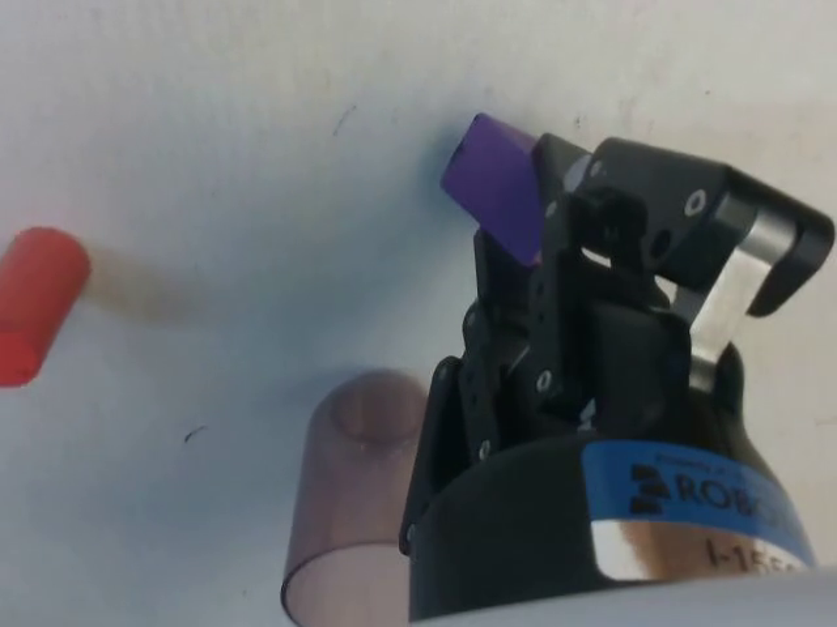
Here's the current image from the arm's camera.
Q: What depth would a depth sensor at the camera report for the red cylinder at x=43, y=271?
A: I'd say 278 mm.
